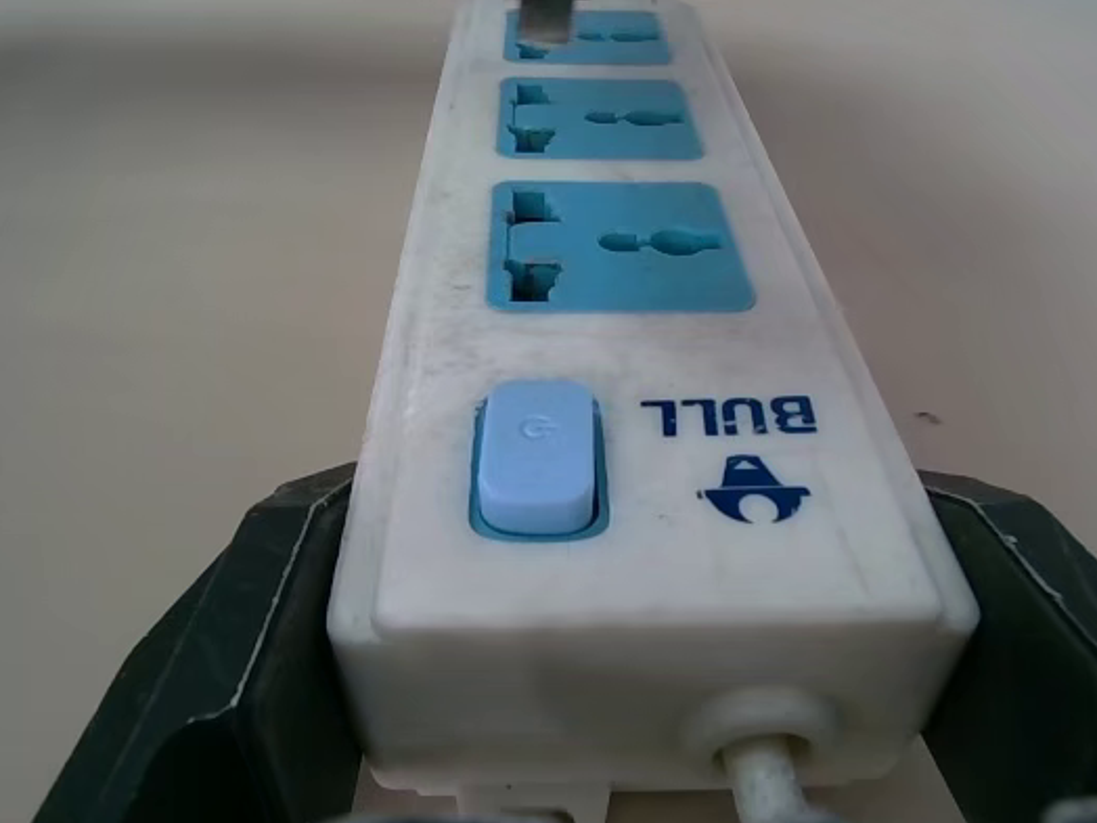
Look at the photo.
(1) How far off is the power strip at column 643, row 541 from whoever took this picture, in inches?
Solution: About 2.8in
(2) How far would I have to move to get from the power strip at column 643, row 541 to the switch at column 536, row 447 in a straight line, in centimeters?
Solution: About 1.3cm
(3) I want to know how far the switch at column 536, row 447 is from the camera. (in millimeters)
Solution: About 75mm
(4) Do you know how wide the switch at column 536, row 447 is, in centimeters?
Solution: About 1.0cm
